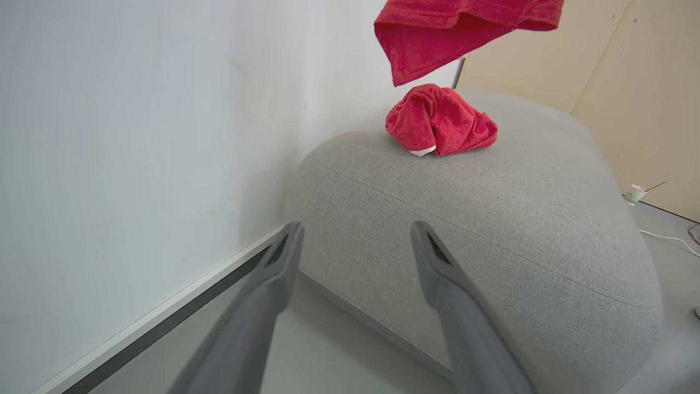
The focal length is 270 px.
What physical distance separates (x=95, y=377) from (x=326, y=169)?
19.62 inches

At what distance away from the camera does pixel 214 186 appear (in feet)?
1.52

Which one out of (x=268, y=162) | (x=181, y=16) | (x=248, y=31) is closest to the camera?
(x=181, y=16)

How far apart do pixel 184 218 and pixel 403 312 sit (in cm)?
38.6

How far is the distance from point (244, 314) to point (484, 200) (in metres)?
0.37

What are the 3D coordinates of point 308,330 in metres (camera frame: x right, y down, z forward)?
(-0.086, 0.250, 0.543)

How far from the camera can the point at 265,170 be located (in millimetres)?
553

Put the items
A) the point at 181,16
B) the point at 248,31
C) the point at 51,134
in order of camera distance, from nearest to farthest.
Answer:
the point at 51,134
the point at 181,16
the point at 248,31

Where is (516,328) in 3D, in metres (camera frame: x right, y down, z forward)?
(0.202, 0.146, 0.318)

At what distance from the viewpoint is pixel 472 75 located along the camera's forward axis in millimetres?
1218

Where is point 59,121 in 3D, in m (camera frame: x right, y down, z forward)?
(-0.300, -0.090, 0.260)

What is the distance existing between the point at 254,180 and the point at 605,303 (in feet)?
1.86

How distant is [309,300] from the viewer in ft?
1.97

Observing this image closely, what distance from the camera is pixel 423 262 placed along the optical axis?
91 millimetres

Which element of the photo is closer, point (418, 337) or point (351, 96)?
point (418, 337)

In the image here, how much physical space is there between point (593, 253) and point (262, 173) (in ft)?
1.80

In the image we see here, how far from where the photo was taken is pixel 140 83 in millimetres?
308

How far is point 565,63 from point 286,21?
1162 millimetres

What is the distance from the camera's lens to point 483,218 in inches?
13.68

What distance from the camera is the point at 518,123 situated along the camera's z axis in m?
0.61

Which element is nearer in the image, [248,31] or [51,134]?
[51,134]

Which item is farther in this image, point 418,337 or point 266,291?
point 418,337

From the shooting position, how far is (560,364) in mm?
310
